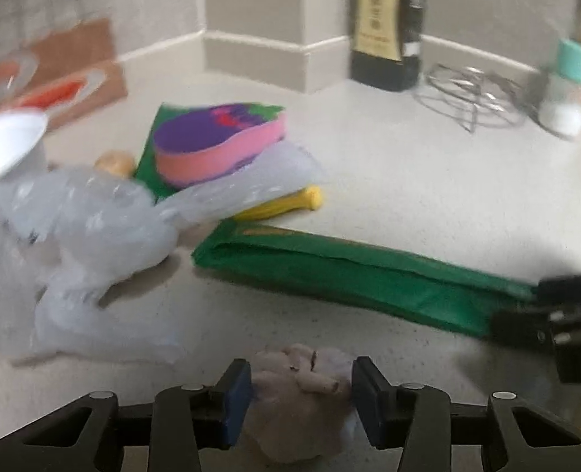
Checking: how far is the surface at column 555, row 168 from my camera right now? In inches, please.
14.1
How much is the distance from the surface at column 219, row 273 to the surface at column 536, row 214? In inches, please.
9.8
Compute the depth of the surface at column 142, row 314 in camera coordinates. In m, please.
0.224
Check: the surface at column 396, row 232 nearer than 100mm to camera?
No.
